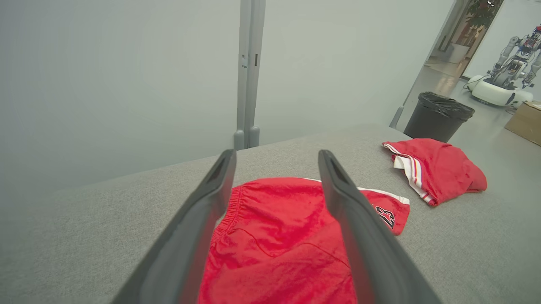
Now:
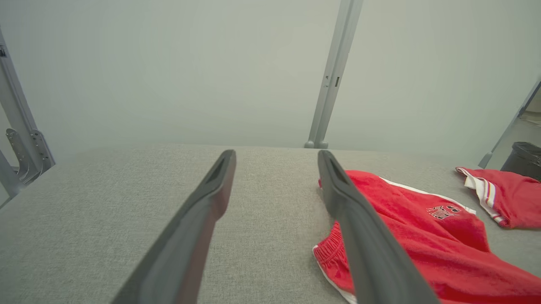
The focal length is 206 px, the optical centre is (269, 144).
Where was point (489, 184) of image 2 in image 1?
[415, 161]
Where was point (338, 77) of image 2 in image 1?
[256, 54]
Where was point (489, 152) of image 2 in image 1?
[401, 105]
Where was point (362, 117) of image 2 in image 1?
[289, 94]
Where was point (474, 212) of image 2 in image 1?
[406, 197]
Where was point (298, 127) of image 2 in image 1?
[222, 118]
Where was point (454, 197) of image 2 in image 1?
[386, 183]
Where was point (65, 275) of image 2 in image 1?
out of view
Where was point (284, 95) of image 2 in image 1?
[196, 85]
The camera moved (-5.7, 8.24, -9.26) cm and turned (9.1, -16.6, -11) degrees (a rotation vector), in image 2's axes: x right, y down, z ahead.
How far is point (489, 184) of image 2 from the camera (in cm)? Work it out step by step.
Same point in image 1: (415, 161)
Lens distortion: too large to triangulate
Estimated depth ~ 40.6 cm
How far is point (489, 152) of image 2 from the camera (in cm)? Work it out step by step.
Same point in image 1: (401, 105)
Lens distortion: too large to triangulate
Estimated depth ~ 102.8 cm
